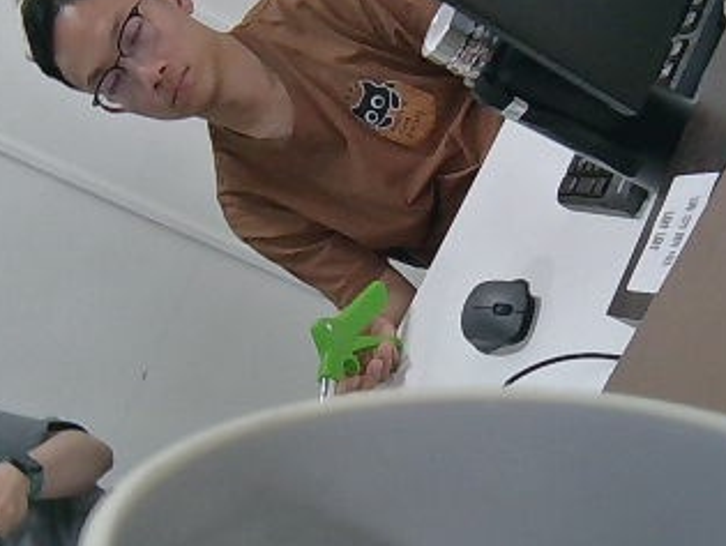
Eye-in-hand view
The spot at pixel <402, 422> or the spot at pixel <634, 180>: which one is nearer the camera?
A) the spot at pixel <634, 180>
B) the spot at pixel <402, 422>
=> B)
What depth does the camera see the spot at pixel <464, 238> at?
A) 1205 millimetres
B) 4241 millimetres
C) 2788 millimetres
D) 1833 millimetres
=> A)
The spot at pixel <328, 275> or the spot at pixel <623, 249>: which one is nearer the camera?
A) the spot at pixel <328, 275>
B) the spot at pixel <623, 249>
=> B)
